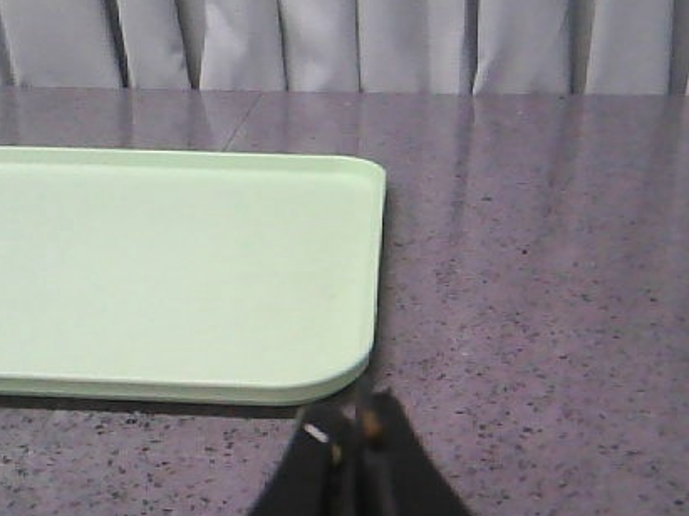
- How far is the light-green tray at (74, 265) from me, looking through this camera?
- 40 cm.
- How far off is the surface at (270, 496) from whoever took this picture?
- 9 cm.
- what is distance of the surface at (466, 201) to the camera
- 49 cm.
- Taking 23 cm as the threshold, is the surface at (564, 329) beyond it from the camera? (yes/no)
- Yes.
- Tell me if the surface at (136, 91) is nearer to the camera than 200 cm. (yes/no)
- Yes.
